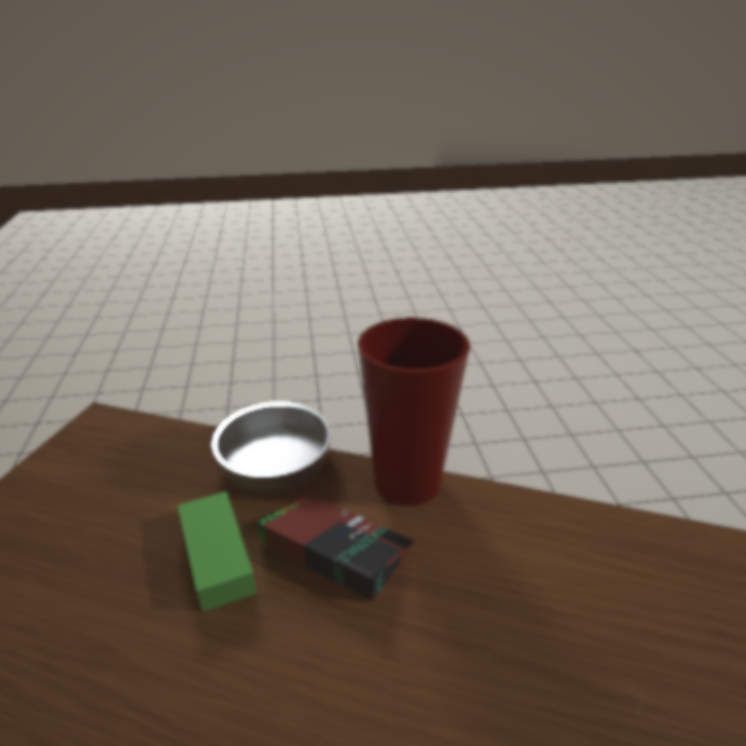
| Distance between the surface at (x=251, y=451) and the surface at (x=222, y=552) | 10.9 centimetres |
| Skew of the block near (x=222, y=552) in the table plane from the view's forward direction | 24 degrees |
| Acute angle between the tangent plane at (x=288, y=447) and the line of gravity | 90 degrees |
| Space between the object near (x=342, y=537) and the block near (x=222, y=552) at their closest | 1.2 centimetres |
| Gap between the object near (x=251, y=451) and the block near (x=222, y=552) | 1.6 centimetres |
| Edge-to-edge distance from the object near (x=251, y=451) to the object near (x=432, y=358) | 3.3 centimetres |
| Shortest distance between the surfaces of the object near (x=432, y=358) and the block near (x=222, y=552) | 9.7 centimetres |
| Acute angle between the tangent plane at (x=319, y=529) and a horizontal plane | 21 degrees |
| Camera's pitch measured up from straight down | 58 degrees |
